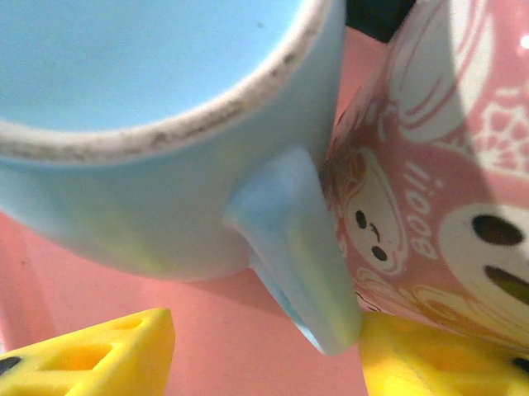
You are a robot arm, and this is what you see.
The gripper, to aim squarely at the pink tray near column 240, row 346, must move in the image down.
The gripper, to aim squarely at the handle near column 278, row 210, must move in the image up.
The gripper, to aim squarely at the blue mug near column 166, row 124, must move in the image up.
Projected onto the approach axis, the distance from the fingertips to the pink tray near column 240, row 346 comes to 0.019 m.
The lateral shift required before the jaws line up with the handle near column 278, row 210 is 0.002 m to the right.
